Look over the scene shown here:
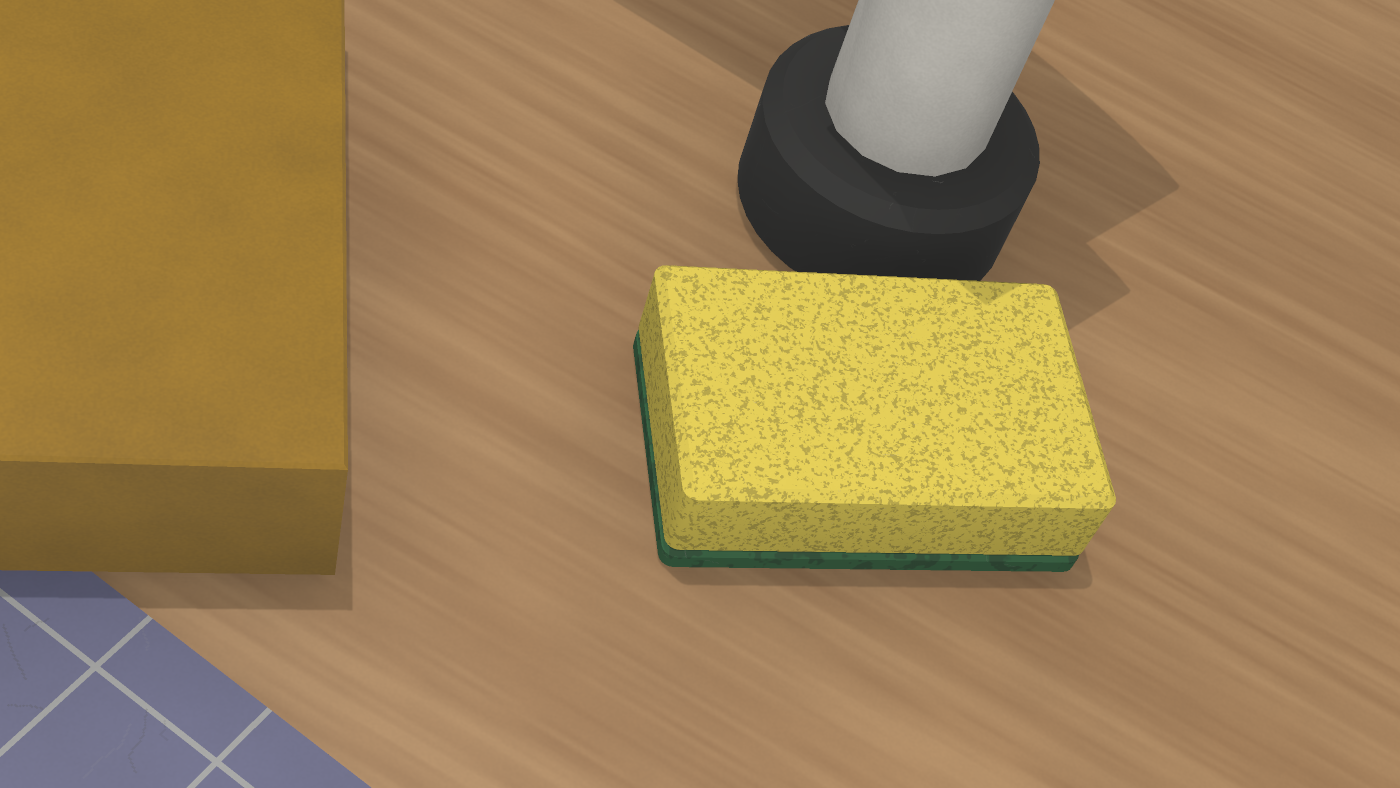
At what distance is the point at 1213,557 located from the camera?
455mm

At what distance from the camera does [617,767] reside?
391 mm

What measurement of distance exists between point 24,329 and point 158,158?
5.1 cm

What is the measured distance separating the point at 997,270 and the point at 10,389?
245 mm

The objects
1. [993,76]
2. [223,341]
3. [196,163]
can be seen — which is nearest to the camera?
[223,341]

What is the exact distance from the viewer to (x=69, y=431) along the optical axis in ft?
1.182

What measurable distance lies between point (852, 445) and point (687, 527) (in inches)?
1.55

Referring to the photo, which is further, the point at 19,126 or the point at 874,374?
the point at 874,374

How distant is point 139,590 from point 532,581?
80 mm

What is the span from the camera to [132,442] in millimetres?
362

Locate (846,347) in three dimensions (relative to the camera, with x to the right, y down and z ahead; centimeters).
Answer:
(3.2, -1.0, 43.1)

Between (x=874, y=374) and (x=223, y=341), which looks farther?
(x=874, y=374)

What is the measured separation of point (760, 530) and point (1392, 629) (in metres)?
0.156

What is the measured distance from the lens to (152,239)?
0.391m

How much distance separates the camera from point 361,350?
43.9cm

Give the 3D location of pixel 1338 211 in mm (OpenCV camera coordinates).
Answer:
(176, -50, 538)

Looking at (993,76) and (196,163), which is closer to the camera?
(196,163)

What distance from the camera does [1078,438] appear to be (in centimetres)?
43.0

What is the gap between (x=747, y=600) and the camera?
42.1 cm

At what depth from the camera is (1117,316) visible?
49.6cm

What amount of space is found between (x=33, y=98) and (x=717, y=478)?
163 millimetres

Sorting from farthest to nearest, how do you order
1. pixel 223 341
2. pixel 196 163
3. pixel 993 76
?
pixel 993 76, pixel 196 163, pixel 223 341

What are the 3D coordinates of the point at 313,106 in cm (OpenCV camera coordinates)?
(-8.3, -6.2, 42.2)
